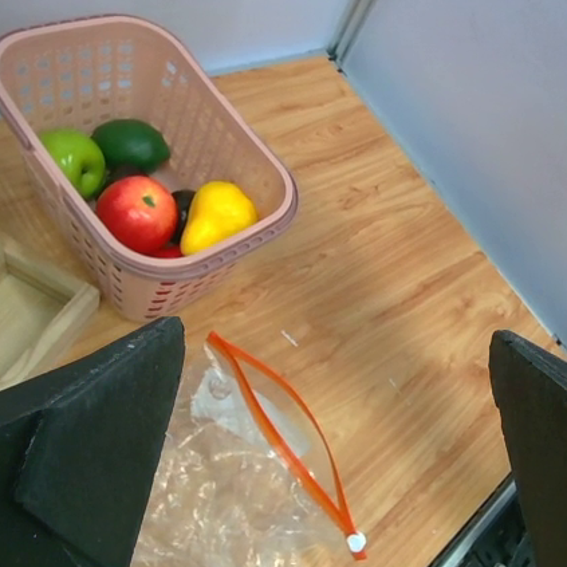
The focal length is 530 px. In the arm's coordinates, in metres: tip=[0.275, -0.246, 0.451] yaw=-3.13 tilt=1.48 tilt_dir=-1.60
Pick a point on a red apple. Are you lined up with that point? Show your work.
Red apple: at (136, 208)
Going straight down, the gripper lands at: (161, 529)
Offset right in the image ≈ -0.092 m
Offset up in the image ≈ 0.261 m
Image right, in the arm's axes = (cos(yaw), sin(yaw)) = (cos(-3.13), sin(-3.13)) = (-1.000, -0.012)
Image up, in the arm's axes = (-sin(yaw), cos(yaw)) = (0.012, -1.000)
Move = offset right × image right + offset up × image up = -0.092 × (-1.000, -0.012) + 0.261 × (0.012, -1.000) = (0.095, -0.260) m
New position = tip + move = (0.275, -0.246) + (0.095, -0.260) = (0.370, -0.506) m
Length of the move = √(0.095² + (-0.260)²) = 0.277 m
Lined up (within 0.02 m)? 0.277 ≥ 0.02, so no
